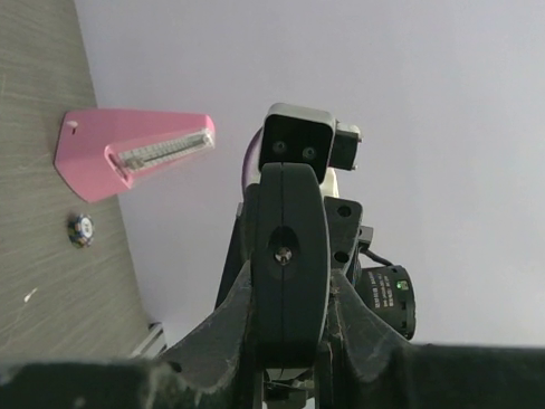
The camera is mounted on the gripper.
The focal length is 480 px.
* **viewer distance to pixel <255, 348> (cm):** 9
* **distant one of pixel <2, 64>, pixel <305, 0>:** pixel <305, 0>
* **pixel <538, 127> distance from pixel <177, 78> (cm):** 62
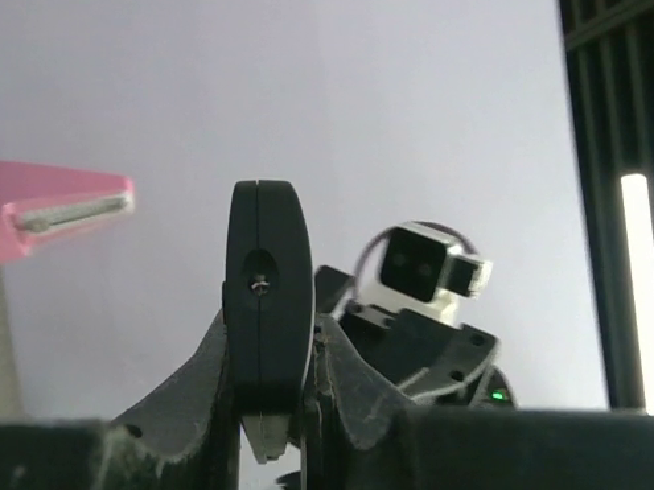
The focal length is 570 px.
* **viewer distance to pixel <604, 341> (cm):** 277
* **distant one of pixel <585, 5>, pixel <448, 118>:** pixel <585, 5>
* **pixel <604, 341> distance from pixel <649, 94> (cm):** 114
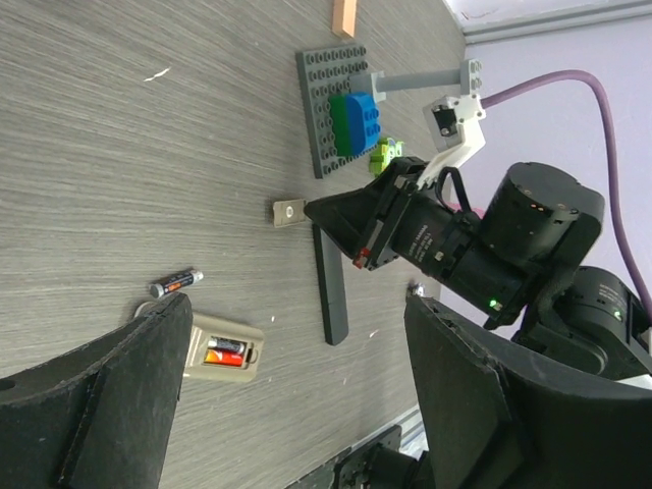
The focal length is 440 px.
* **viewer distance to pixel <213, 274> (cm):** 36
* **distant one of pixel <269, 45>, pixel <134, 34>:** pixel <269, 45>
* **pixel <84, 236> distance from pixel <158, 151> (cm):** 8
